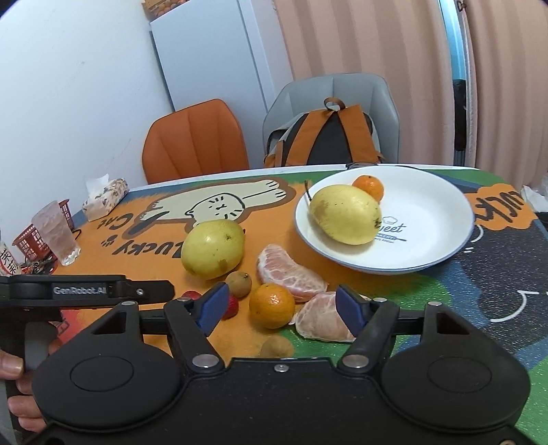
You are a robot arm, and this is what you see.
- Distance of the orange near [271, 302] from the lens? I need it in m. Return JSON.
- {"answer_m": 0.203}
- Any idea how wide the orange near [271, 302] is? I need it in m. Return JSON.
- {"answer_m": 0.039}
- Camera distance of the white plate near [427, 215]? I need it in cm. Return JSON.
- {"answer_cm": 28.0}
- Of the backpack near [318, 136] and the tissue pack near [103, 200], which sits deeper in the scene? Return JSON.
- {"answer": "backpack"}
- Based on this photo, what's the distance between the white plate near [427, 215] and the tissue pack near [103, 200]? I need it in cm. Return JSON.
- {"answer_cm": 69.6}
